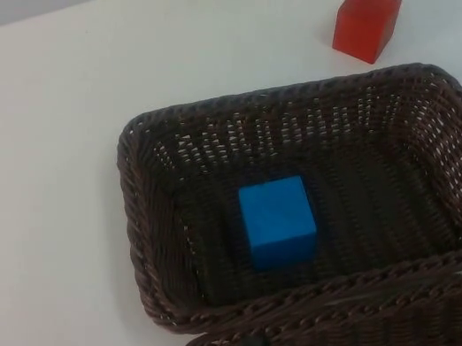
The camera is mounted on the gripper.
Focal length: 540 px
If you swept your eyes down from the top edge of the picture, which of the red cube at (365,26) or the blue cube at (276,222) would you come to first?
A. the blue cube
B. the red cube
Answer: B.
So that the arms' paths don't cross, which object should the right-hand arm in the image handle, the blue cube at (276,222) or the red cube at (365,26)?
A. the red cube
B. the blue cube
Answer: A.
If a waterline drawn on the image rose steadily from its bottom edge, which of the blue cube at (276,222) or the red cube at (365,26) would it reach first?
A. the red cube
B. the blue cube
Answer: B.
